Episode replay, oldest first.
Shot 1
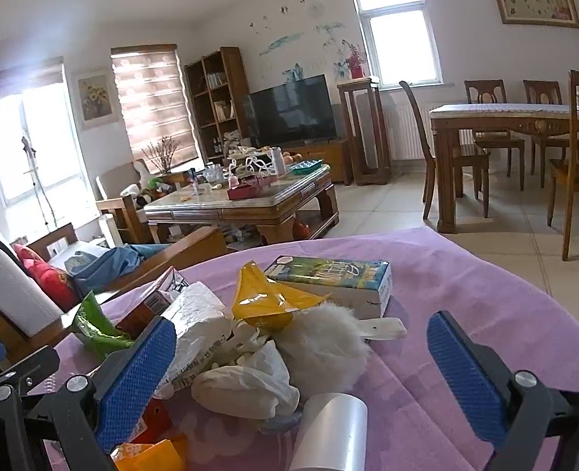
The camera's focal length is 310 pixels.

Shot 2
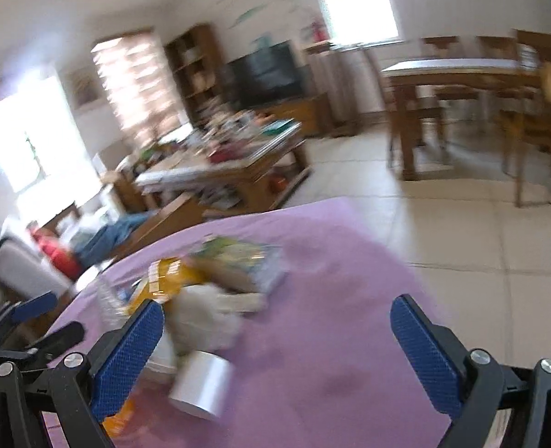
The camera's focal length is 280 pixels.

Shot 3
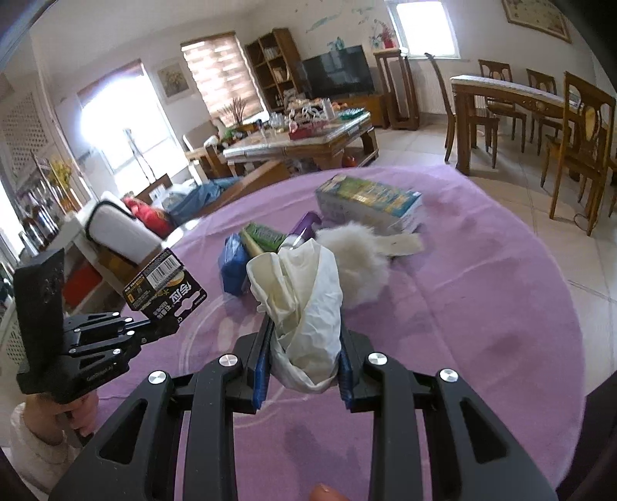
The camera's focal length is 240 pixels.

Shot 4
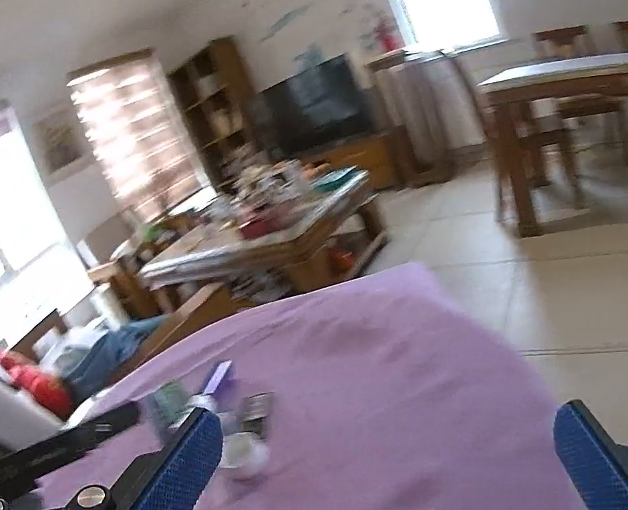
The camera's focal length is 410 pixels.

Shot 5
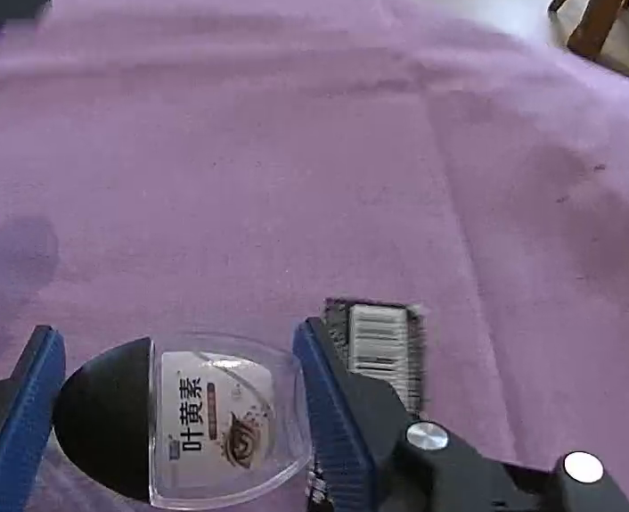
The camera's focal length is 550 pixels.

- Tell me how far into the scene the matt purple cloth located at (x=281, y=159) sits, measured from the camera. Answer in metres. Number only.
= 0.19
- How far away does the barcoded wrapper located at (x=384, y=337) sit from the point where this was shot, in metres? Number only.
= 0.16
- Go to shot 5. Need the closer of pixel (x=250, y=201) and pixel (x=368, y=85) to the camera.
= pixel (x=250, y=201)
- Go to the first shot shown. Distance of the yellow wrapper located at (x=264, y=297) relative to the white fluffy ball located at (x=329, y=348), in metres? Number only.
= 0.05
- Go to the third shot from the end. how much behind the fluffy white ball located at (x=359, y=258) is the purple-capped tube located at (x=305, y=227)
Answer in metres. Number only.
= 0.10
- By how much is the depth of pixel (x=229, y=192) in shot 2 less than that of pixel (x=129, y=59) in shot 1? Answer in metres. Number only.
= 0.99
